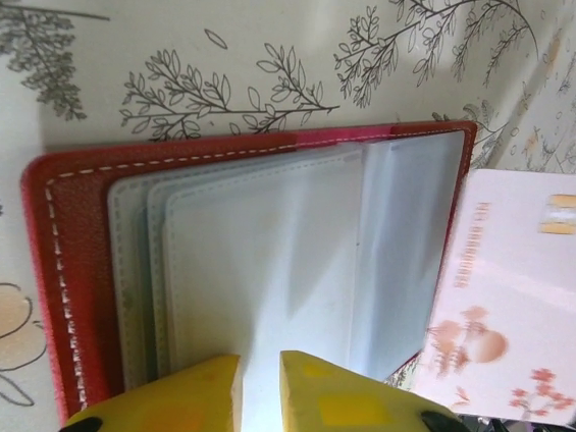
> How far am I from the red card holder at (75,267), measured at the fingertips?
5.0 centimeters
